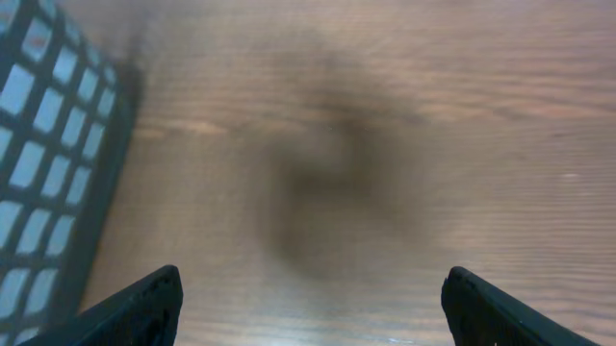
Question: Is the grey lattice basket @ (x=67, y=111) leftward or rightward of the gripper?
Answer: left

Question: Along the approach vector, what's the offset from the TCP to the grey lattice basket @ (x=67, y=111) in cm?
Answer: 14 centimeters

